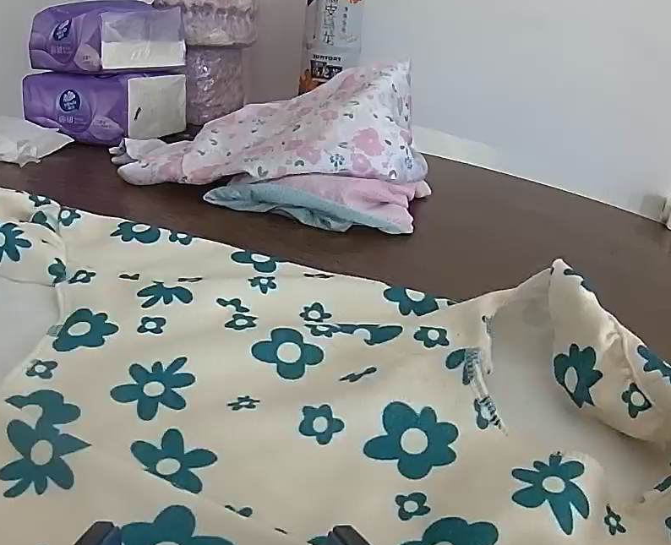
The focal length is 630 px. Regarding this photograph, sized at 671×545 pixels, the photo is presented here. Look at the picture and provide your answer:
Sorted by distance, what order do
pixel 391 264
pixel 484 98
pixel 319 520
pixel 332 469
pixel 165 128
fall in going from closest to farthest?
1. pixel 319 520
2. pixel 332 469
3. pixel 391 264
4. pixel 165 128
5. pixel 484 98

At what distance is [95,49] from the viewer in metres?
0.510

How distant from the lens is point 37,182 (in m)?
0.454

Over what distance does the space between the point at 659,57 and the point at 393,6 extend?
292 mm

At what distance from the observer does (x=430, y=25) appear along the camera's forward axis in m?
0.658

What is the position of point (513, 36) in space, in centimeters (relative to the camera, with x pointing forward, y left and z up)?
(63.2, -19.6, 25.7)

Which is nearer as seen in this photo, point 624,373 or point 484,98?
point 624,373

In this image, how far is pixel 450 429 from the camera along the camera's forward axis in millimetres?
217

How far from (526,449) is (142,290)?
18.0 centimetres

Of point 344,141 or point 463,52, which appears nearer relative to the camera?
point 344,141

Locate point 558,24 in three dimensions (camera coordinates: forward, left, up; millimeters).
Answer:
(609, -242, 268)

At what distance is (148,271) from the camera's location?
0.989 ft

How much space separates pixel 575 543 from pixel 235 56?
0.634m

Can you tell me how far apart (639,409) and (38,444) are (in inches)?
8.52

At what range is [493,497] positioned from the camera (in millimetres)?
182

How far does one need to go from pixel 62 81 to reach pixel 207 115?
17.0cm

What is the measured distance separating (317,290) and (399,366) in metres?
0.075

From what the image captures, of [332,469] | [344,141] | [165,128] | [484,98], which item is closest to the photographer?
[332,469]

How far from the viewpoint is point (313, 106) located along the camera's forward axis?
529 mm

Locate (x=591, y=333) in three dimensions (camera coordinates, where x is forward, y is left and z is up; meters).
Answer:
(0.246, -0.107, -0.021)

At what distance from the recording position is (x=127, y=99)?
53.7 centimetres

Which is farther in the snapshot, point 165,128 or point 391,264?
point 165,128

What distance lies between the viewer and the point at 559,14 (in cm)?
60.5
